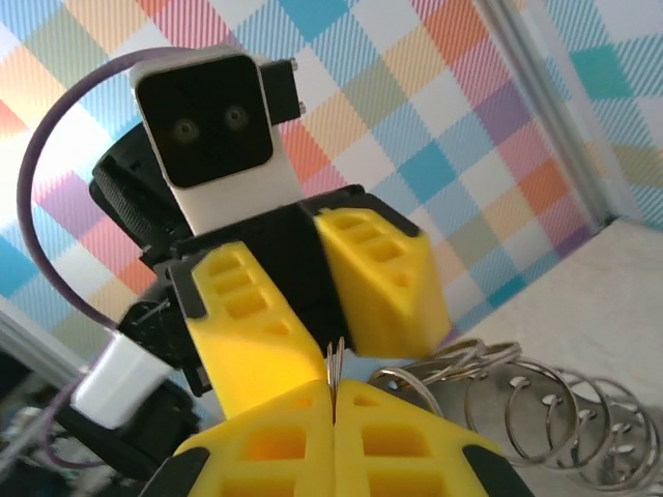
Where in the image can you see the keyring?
(518,414)

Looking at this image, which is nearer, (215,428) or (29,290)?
(215,428)

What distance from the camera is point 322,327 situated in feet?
0.57

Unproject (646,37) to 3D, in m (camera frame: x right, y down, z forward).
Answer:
(0.401, -0.266, 0.506)

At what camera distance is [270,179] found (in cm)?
17.1

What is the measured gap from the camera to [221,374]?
0.10 metres

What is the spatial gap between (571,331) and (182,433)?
600 millimetres

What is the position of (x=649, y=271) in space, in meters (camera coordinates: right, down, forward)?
(0.520, 0.035, 0.650)

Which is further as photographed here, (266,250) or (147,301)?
(147,301)

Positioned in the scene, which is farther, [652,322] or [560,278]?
[560,278]

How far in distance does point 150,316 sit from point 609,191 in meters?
0.85

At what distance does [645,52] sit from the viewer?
0.52 meters

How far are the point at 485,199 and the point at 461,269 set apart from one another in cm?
14.9

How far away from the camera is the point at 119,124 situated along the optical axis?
2.173 feet

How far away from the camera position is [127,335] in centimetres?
29.3

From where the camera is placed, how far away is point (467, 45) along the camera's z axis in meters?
0.70

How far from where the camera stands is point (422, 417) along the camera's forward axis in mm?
72

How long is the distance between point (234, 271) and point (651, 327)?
26.73 inches
